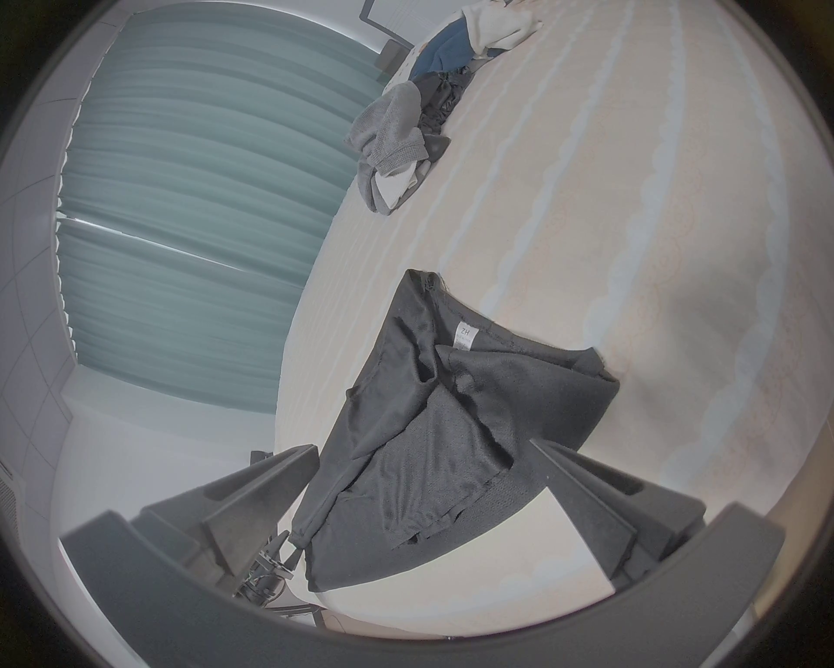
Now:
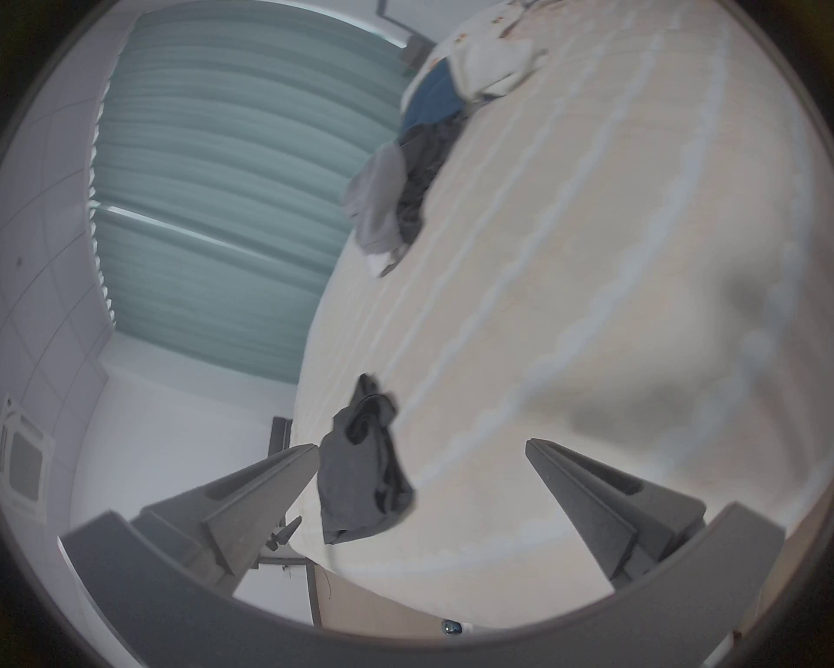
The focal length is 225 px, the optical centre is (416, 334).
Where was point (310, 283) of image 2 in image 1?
[285, 293]
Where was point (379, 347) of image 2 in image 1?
[417, 257]
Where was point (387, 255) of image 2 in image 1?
[411, 169]
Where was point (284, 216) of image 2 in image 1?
[256, 222]
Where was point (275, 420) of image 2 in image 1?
[253, 454]
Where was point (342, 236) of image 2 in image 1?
[318, 242]
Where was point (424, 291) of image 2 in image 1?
[480, 166]
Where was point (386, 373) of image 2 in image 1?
[442, 268]
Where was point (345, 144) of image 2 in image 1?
[321, 146]
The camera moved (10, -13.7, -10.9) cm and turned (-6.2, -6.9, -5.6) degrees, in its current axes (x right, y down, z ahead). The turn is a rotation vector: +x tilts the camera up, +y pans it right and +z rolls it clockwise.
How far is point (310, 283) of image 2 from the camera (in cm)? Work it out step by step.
Same point in image 1: (285, 293)
Lens distortion: too large to triangulate
Estimated depth: about 175.4 cm
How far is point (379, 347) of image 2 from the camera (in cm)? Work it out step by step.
Same point in image 1: (417, 257)
Lens distortion: small
Without the rotation = (417, 257) rotated by (6.2, 6.9, 5.6) degrees = (454, 230)
Disparity in y = 230 - 347 = -117 px
Pixels from centre = 230 - 334 = -104 px
Depth = (focal length * move down - pixels from centre * move ahead) / disparity = (225 * (-13.7) - (-104) * (-10.9)) / (-117) = (-3082.5 - 1133.6) / (-117) = -4216.1 / (-117) = 36.0 cm
